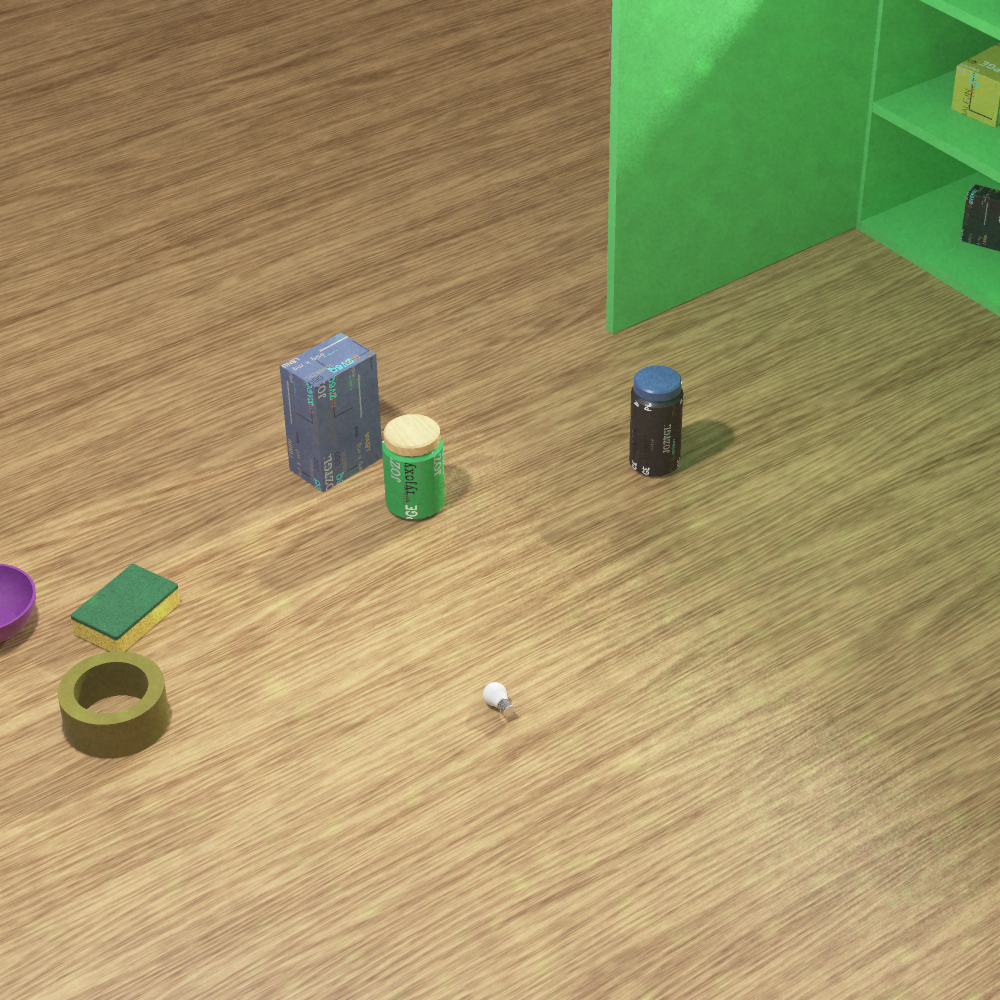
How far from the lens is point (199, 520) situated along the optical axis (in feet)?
8.155

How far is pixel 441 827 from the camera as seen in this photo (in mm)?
2108

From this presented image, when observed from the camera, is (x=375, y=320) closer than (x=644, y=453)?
No

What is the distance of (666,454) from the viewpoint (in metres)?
2.511

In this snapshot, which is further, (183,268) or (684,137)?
(183,268)

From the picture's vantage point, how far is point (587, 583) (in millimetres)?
2389

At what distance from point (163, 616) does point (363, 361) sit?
0.374 m

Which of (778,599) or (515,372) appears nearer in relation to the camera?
(778,599)

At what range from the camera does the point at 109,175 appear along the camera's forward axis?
3105 millimetres

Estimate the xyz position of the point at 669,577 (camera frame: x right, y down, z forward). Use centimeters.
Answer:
(18.9, 8.6, 239.5)

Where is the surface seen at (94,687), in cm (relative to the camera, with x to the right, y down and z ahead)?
(-42.2, 19.5, 224.0)

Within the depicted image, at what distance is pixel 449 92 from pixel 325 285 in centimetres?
55.7

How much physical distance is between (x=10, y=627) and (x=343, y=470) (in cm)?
44.7

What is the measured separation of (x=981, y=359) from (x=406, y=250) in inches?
30.87

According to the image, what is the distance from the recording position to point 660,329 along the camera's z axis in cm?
277.6

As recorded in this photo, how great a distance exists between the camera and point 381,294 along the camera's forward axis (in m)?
2.851

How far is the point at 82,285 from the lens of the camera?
287.9 cm
